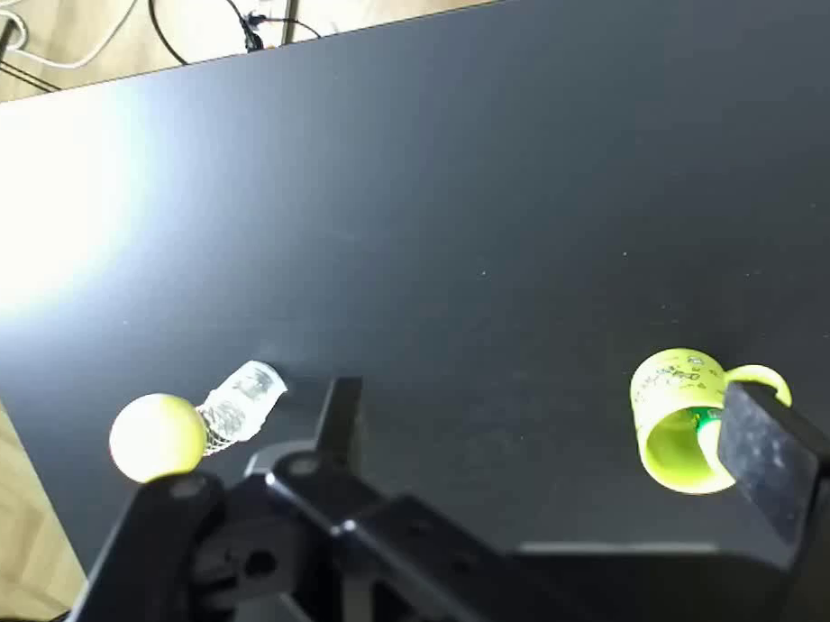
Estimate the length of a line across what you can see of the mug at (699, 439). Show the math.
Real size ≈ 11.4 cm
Opposite edges: (686, 493), (718, 363)
Size in the image = √((718 − 686)² + (493 − 363)²) = 134 px
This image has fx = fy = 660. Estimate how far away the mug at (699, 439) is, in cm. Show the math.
Distance = focal length × real size / size in the image = 660 × 11.4 / 134 = 56.1 cm
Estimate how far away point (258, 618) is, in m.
0.839
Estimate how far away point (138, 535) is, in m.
0.095
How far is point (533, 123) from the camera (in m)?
0.533
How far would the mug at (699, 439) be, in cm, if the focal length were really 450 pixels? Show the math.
Distance = focal length × real size / size in the image = 450 × 11.4 / 134 = 38.3 cm
